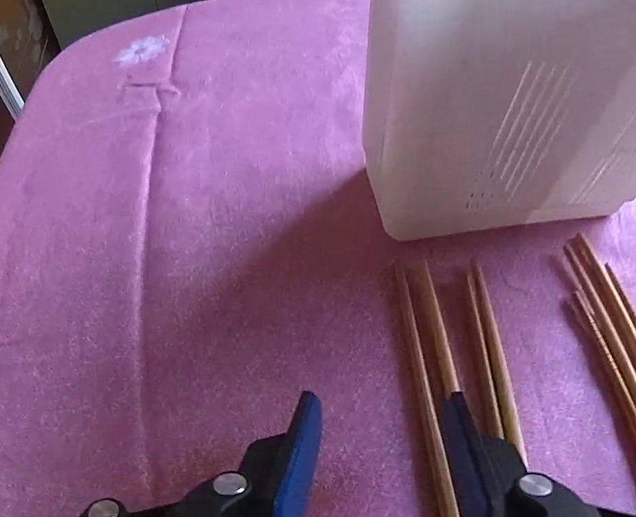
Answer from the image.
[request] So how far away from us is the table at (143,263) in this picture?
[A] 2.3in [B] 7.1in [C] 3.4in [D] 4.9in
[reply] B
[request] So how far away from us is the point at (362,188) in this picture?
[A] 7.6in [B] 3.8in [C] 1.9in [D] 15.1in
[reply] A
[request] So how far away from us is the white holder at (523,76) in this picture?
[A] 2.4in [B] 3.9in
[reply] B
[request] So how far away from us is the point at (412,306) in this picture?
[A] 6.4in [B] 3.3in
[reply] A
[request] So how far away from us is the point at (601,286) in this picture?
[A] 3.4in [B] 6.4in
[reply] B
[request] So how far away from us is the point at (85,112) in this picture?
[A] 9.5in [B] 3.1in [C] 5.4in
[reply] A
